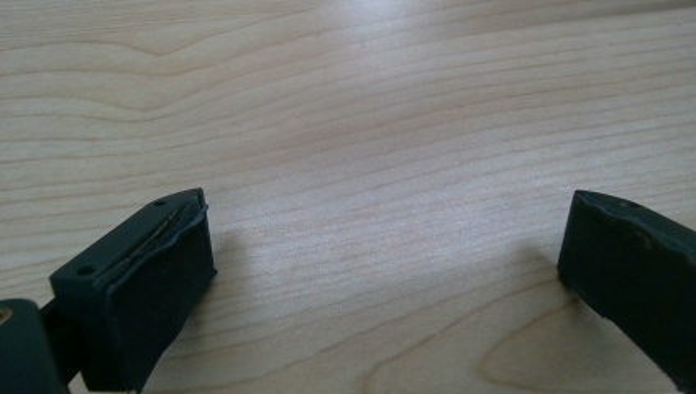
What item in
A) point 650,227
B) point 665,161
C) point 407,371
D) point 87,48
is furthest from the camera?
point 87,48

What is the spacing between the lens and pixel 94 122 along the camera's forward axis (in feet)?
0.39

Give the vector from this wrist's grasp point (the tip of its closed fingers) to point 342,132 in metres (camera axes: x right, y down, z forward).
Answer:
(-0.012, -0.028, 0.002)

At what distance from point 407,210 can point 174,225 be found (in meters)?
0.06

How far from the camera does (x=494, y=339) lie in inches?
3.50

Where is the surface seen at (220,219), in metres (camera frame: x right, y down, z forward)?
(-0.037, 0.006, 0.104)

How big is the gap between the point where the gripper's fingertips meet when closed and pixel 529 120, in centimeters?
5.9

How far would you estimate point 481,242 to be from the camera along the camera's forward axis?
0.10 m

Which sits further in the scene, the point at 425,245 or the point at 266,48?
the point at 266,48

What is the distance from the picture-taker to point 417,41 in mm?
130

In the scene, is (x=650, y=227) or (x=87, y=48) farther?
(x=87, y=48)

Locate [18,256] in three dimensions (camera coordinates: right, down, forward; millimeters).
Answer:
(-93, 17, 100)

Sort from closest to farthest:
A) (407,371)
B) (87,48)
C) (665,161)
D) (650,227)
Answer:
(650,227) < (407,371) < (665,161) < (87,48)

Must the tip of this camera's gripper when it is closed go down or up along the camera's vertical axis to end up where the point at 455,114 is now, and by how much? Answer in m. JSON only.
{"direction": "up", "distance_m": 0.035}

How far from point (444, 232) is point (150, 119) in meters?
0.10

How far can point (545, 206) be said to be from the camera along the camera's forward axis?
0.341 ft

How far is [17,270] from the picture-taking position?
9.8 cm

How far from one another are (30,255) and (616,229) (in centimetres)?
14.5

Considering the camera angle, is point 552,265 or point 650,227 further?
point 552,265

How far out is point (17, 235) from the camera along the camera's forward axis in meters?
0.10

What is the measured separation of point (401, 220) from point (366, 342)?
3.4 cm

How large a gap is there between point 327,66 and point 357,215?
0.06m

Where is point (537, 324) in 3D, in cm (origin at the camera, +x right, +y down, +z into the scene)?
(4.8, 3.2, 9.0)

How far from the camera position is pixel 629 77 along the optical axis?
123 millimetres

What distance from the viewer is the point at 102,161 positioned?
11.2 centimetres

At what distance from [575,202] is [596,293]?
0.064 feet

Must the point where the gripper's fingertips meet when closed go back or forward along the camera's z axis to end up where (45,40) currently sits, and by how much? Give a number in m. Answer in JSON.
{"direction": "forward", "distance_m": 0.019}
